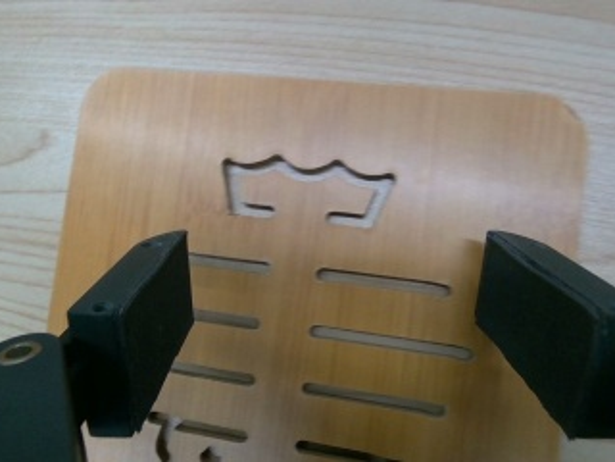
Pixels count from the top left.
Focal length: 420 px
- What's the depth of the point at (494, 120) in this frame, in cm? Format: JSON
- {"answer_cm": 11.1}
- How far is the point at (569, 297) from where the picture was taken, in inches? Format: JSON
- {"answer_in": 2.6}
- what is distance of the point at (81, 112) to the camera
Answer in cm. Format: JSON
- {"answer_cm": 12.7}
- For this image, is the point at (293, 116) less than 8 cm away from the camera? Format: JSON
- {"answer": false}
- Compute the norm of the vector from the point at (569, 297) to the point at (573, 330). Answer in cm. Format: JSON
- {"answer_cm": 0.5}
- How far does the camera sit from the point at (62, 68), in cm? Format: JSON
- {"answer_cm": 12.9}
